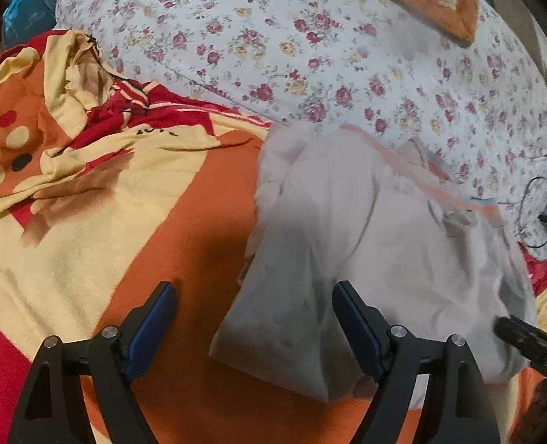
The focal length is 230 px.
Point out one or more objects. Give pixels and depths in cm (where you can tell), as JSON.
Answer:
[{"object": "white floral bedsheet", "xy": [341, 51], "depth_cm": 25.9}, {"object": "garment", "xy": [360, 238], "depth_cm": 13.7}, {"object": "orange cloth", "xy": [435, 2]}, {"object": "black cable", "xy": [523, 193]}]

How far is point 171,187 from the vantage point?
0.166 meters

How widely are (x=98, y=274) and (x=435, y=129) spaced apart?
445 mm

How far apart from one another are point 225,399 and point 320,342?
5.4cm

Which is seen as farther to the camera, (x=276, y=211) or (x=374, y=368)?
(x=276, y=211)

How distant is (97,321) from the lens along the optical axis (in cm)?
8.8

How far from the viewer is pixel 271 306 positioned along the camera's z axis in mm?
96

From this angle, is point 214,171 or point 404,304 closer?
point 404,304

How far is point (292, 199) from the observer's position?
0.137 metres

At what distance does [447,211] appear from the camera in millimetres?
215

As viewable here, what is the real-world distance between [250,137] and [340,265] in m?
0.188

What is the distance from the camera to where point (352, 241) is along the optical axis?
5.28 inches

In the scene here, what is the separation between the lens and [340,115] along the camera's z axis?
0.290 meters

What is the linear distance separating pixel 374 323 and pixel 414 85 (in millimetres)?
370

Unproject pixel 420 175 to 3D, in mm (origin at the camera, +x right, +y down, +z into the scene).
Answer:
(208, -65, 275)

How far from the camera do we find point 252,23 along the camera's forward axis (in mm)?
249

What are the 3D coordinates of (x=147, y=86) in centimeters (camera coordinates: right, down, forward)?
(-18.5, -20.7, 26.8)

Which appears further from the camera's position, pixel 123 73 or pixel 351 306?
pixel 123 73
